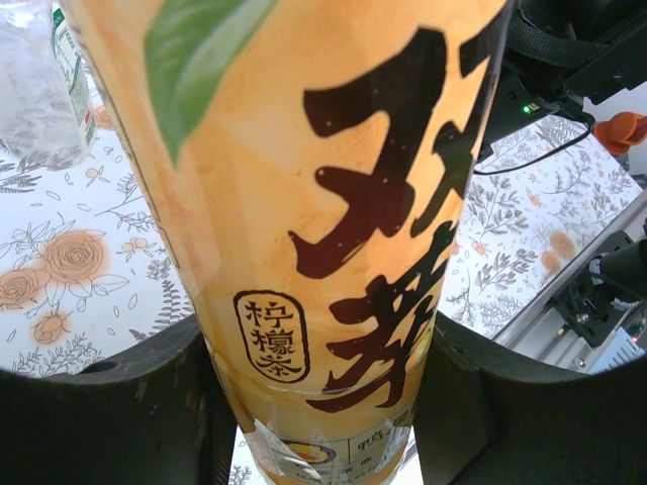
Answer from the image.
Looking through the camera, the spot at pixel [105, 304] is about 29.6 cm away.
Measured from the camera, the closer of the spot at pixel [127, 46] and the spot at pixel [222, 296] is the spot at pixel [127, 46].
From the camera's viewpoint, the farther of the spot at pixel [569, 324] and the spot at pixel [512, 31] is the spot at pixel [569, 324].
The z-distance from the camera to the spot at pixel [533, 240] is 48.3 cm.
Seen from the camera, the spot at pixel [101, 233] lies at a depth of 31.7 cm.
